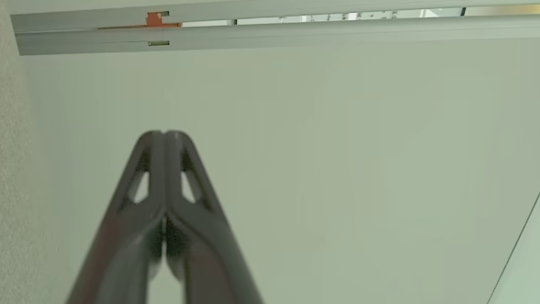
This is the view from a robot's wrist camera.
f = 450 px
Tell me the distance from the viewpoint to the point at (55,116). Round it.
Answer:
74 cm
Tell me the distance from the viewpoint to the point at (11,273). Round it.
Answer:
33 cm
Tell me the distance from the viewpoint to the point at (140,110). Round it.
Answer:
77 cm
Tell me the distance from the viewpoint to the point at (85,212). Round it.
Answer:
87 cm
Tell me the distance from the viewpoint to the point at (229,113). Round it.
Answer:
80 cm
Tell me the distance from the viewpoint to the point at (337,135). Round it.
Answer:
87 cm
